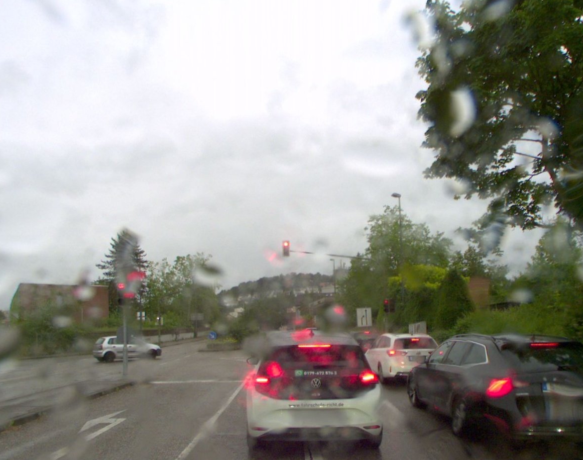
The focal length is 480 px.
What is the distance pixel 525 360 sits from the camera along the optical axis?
5429 millimetres

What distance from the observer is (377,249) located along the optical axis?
54.0 m

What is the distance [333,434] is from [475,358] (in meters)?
2.03

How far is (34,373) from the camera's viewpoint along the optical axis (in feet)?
65.6

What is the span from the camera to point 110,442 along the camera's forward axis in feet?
21.0

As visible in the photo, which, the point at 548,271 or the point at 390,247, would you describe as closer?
the point at 548,271

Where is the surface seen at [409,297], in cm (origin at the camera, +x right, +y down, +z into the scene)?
(755, 433, 3101)

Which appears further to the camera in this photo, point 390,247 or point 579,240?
point 390,247

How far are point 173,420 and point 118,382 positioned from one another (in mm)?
6038

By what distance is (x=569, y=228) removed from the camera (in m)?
13.4

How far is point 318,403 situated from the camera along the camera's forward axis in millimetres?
5521

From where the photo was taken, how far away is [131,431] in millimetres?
7054

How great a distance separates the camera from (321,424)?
544cm

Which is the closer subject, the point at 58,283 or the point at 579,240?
the point at 579,240

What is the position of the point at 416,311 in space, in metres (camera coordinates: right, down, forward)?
(7.49, 4.88, 28.92)

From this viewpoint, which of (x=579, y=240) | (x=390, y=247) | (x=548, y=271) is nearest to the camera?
(x=579, y=240)

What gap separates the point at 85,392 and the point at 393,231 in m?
46.7

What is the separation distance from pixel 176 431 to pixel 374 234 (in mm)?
54070

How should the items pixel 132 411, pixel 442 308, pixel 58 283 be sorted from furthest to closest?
pixel 58 283 → pixel 442 308 → pixel 132 411

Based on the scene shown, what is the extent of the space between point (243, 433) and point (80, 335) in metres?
40.9

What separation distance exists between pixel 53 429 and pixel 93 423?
0.64 metres

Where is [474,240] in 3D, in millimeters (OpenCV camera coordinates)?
(6020, 409, 16293)

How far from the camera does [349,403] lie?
218 inches
